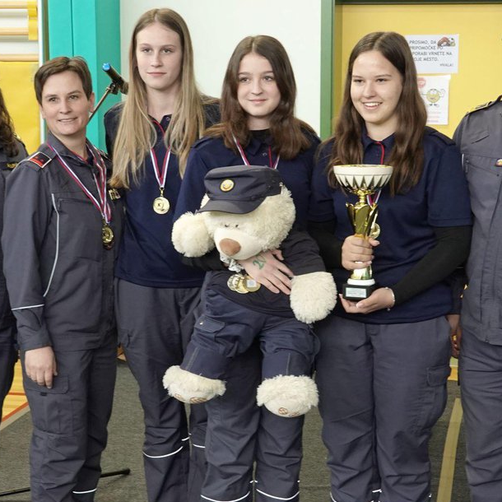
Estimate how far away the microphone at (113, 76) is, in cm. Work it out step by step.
Edge pixels: (108, 62), (124, 94)
True size parallel to the image plane ≈ 11.1 cm
Size in the image = √((124 − 108)² + (94 − 62)²) = 36 px
Focal length ≈ 900 px
Depth = focal length × true size / size in the image = 900 × 11.1 / 36 = 277.5 cm
